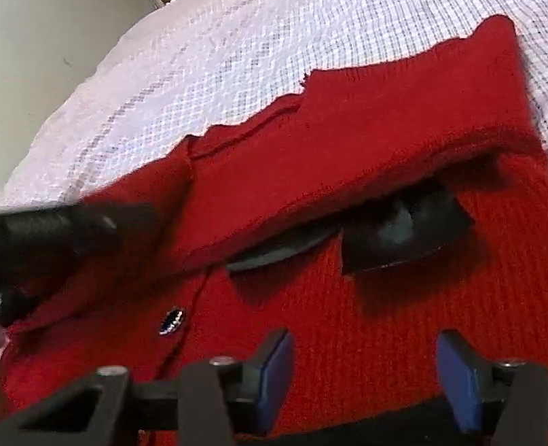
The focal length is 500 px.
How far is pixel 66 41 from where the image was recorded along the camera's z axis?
2.578m

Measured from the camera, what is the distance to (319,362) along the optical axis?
0.208m

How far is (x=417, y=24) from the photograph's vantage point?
0.416 metres

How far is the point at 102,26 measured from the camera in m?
2.845

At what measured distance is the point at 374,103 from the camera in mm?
341

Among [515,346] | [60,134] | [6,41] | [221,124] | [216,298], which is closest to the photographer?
[515,346]

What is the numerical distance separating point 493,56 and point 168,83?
0.557 meters

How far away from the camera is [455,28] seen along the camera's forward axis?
373 millimetres

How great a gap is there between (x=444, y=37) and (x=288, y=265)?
0.782 ft

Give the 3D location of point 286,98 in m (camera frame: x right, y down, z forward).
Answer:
(0.009, -0.108, 0.435)

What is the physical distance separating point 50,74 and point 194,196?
8.190 ft

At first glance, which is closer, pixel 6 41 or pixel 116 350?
pixel 116 350

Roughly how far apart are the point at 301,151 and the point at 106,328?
0.585ft

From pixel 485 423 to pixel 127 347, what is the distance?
25.4cm

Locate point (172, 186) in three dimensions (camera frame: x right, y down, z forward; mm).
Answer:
(-78, -27, 384)

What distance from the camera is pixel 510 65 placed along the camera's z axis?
0.269 metres

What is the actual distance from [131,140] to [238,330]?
0.439m

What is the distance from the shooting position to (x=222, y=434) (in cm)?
7.3

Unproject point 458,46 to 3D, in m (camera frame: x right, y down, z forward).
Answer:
(0.128, -0.127, 0.329)

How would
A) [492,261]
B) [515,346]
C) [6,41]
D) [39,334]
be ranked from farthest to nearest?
1. [6,41]
2. [39,334]
3. [492,261]
4. [515,346]

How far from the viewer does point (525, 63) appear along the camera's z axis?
28.3 cm

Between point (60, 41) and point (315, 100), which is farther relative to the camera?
point (60, 41)

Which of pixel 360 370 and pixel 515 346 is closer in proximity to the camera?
pixel 515 346
